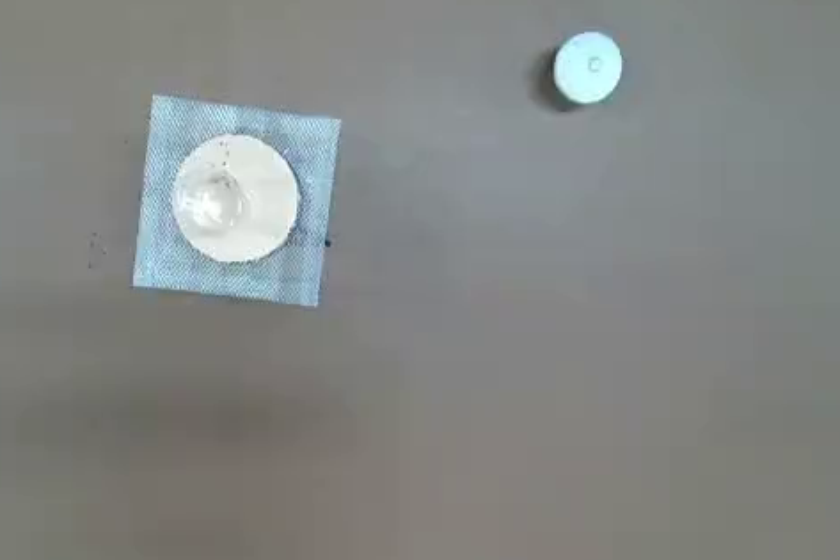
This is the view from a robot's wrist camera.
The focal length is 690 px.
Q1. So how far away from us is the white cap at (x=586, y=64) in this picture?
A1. 522 millimetres

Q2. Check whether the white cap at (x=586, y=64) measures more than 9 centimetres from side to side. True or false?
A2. false

